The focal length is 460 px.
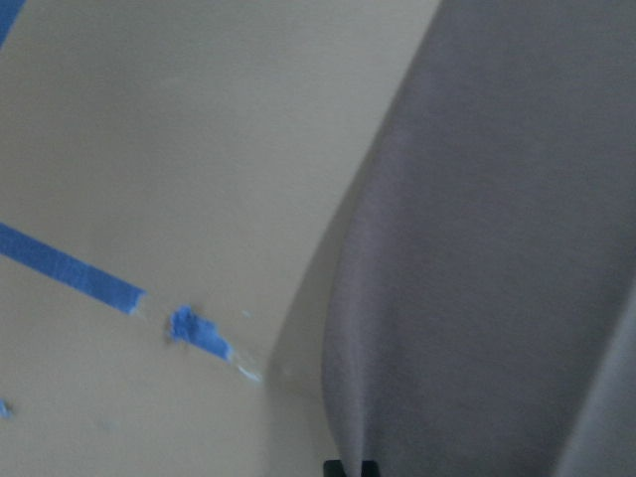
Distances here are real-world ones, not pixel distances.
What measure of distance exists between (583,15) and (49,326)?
225 mm

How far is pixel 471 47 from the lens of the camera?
0.561 ft

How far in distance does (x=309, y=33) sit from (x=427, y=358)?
0.126 meters

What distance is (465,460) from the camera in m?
0.159

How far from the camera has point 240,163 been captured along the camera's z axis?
0.169 meters

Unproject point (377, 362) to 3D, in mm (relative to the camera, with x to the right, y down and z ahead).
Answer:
(21, 43, 163)

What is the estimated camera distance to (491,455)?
159mm

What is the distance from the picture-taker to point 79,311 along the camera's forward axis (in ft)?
0.544

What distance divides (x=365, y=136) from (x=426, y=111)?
0.025m

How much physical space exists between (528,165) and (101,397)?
17.4 centimetres

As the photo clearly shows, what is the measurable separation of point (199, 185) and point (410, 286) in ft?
0.279

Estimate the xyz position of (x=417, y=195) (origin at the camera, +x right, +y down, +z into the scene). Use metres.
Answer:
(0.036, -0.017, 0.169)

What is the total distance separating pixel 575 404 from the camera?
16.0cm

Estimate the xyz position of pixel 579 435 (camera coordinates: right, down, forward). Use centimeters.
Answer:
(9.0, 6.7, 15.8)

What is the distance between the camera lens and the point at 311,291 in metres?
0.167

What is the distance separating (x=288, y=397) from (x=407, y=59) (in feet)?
0.430

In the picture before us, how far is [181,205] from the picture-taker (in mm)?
168

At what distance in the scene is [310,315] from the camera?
6.57 inches
